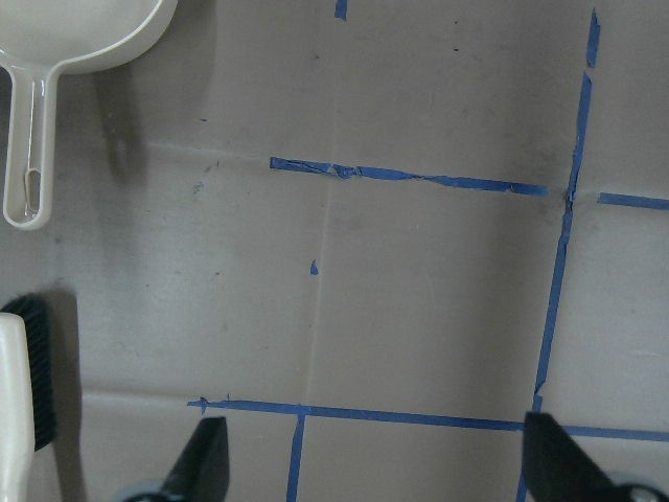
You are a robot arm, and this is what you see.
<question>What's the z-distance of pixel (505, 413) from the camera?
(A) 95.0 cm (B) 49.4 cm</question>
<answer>B</answer>
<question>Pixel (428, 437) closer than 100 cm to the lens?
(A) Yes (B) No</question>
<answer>A</answer>
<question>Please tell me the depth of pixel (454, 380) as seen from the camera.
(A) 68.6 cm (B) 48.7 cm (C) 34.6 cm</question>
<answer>B</answer>
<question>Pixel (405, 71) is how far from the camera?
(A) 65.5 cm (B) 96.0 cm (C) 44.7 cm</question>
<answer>C</answer>
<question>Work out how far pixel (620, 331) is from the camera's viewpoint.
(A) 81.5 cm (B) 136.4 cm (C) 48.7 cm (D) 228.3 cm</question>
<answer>C</answer>
